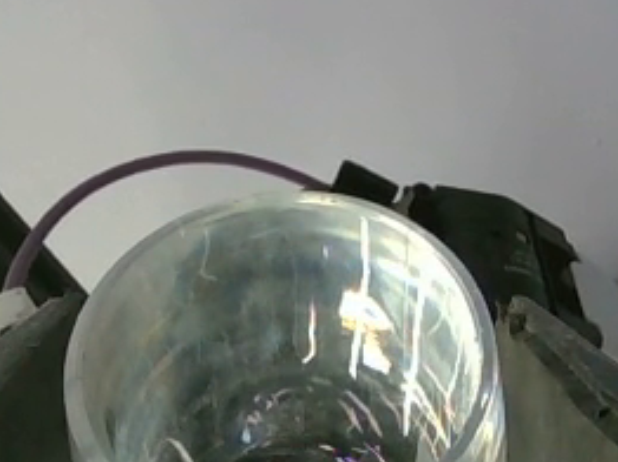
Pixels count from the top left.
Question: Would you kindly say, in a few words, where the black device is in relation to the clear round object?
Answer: Behind it, to the right

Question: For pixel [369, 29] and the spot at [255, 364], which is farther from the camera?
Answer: pixel [369, 29]

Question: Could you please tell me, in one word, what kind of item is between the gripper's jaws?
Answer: Cup

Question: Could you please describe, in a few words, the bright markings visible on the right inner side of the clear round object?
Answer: Bright, streaky light reflections

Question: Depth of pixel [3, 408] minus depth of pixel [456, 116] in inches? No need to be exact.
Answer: -25 inches

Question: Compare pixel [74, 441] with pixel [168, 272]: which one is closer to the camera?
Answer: pixel [74, 441]

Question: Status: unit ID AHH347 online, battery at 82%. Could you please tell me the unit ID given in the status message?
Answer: AHH347

